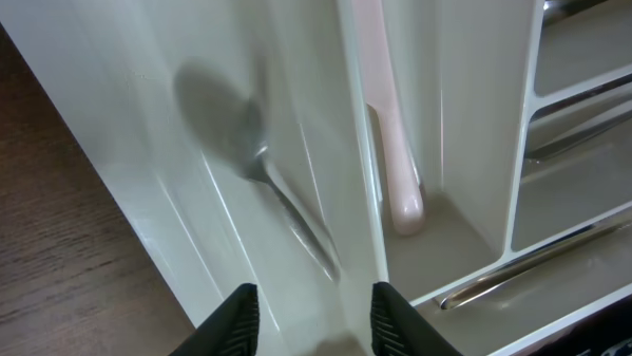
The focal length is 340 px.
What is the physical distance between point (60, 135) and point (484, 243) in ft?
0.756

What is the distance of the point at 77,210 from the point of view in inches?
6.30

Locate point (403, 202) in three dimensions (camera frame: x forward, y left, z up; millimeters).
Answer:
(215, -55, -15)

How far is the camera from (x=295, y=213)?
0.658ft

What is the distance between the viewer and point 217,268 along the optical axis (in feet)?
0.601

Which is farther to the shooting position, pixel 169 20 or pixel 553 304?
pixel 553 304

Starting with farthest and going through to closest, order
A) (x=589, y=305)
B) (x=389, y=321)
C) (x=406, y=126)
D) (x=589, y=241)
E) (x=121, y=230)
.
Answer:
(x=589, y=241)
(x=589, y=305)
(x=406, y=126)
(x=121, y=230)
(x=389, y=321)

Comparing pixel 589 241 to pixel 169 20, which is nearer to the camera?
pixel 169 20

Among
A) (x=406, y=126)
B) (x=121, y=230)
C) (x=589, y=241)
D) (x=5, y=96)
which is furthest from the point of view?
(x=589, y=241)

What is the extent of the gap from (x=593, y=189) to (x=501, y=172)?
109 mm

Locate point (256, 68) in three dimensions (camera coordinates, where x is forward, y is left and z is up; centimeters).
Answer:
(15.6, 2.7, 5.0)

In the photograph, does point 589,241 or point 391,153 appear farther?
point 589,241

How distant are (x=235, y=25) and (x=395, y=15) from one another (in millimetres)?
78

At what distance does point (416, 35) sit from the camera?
0.176 meters

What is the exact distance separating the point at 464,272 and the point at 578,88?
0.372ft

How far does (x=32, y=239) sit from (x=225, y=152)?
0.323ft

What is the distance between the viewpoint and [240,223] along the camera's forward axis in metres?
0.192

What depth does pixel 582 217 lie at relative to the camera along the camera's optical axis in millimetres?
218

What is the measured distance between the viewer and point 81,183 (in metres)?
0.155

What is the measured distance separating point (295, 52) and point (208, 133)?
0.055 metres

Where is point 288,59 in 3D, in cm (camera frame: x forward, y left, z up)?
(15.4, 1.2, 5.3)

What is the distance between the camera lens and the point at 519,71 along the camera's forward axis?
0.483 ft

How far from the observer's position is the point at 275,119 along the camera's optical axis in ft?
0.558
